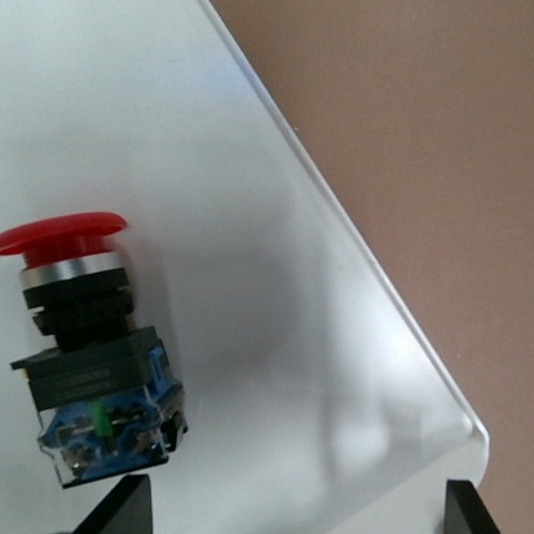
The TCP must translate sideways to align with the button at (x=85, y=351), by 6.3 centimeters to the left.
